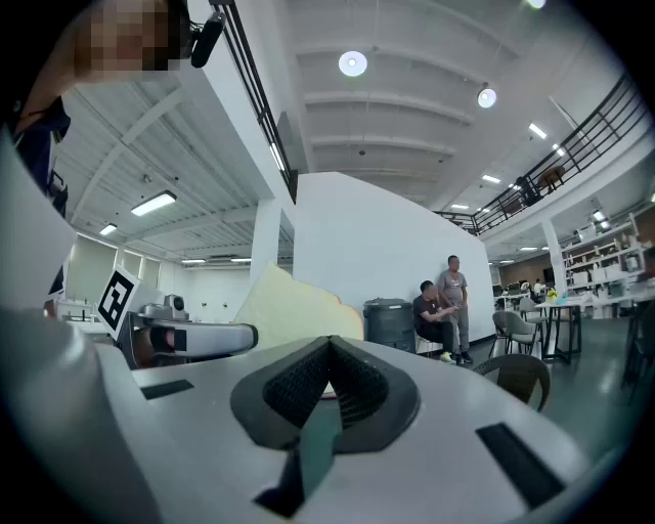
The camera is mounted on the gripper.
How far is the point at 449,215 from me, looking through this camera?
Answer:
I'd estimate 4.709 meters.
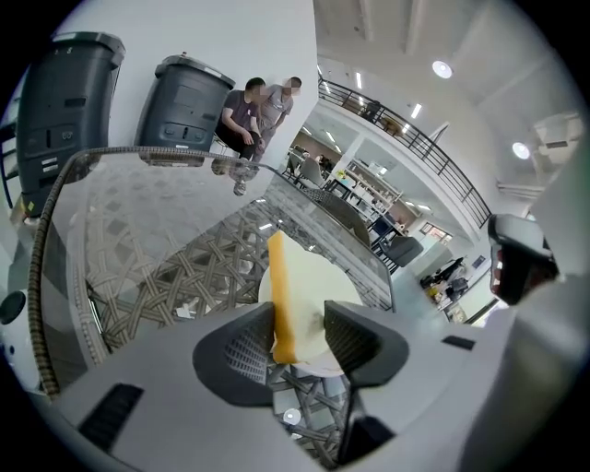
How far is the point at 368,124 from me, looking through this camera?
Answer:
I'd estimate 3.203 meters.
